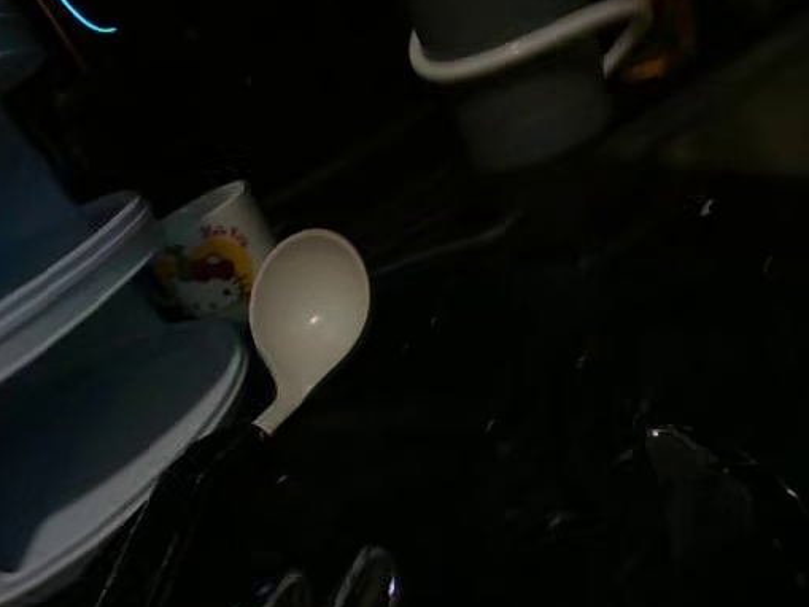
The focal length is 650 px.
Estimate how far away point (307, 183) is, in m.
0.52
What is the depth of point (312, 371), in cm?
33.3
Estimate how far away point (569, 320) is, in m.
0.29
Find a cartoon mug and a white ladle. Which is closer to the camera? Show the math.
Cartoon mug: pixel (215, 256), depth ≈ 41.4 cm
White ladle: pixel (305, 305), depth ≈ 34.1 cm
Compare the depths: 34.1 < 41.4
Answer: white ladle
